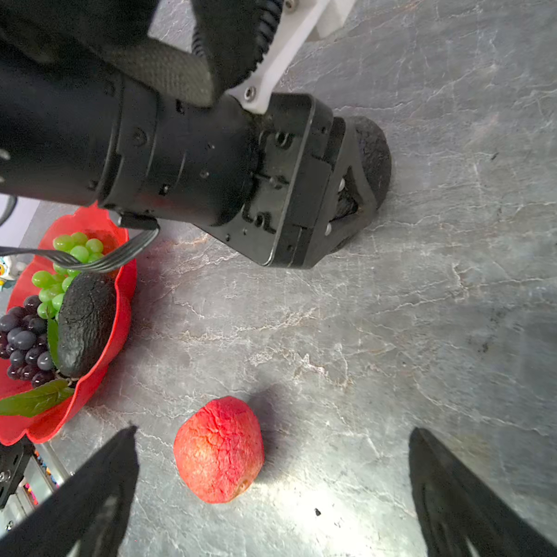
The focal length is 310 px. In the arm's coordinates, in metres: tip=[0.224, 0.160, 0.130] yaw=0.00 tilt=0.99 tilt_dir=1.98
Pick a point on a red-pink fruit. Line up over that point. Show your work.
Red-pink fruit: at (219, 451)
Spot straight below the gripper: (372, 428)
Offset right in the picture ≈ -0.078 m
Offset up in the picture ≈ -0.011 m
Picture right, in the arm's axes = (cos(yaw), sin(yaw)) = (cos(0.00), sin(0.00)) = (1.000, 0.000)
Picture up, in the arm's axes = (-sin(yaw), cos(yaw)) = (0.000, 1.000)
Move = offset right · picture right + offset up · picture up = -0.078 · (1.000, 0.000) + (-0.011) · (0.000, 1.000) = (-0.078, -0.011) m
Goal = tip + move = (0.224, 0.160) + (-0.078, -0.011) = (0.146, 0.149) m
Distance to move = √((-0.078)² + (-0.011)²) = 0.079 m
Lined up before the move (within 0.02 m)? 0.079 ≥ 0.02, so no
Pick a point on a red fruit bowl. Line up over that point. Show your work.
Red fruit bowl: at (119, 333)
Spot straight below the gripper: (372, 428)
Offset right in the picture ≈ -0.209 m
Offset up in the picture ≈ 0.073 m
Picture right, in the arm's axes = (cos(yaw), sin(yaw)) = (cos(0.00), sin(0.00)) = (1.000, 0.000)
Picture up, in the arm's axes = (-sin(yaw), cos(yaw)) = (0.000, 1.000)
Move = offset right · picture right + offset up · picture up = -0.209 · (1.000, 0.000) + 0.073 · (0.000, 1.000) = (-0.209, 0.073) m
Goal = tip + move = (0.224, 0.160) + (-0.209, 0.073) = (0.015, 0.233) m
Distance to move = √((-0.209)² + 0.073²) = 0.221 m
Lined up before the move (within 0.02 m)? 0.221 ≥ 0.02, so no
